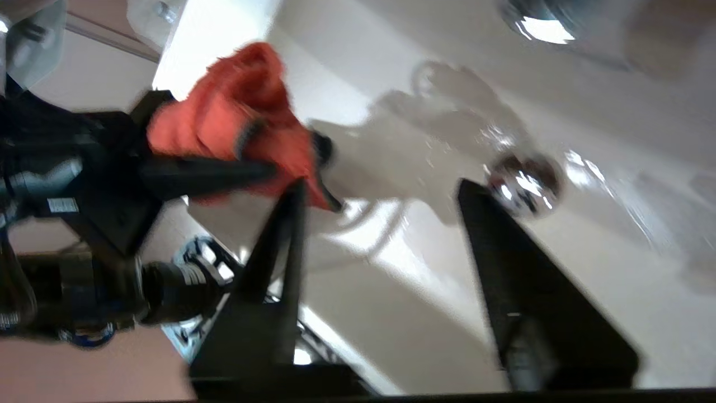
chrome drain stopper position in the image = x=523, y=179
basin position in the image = x=424, y=313
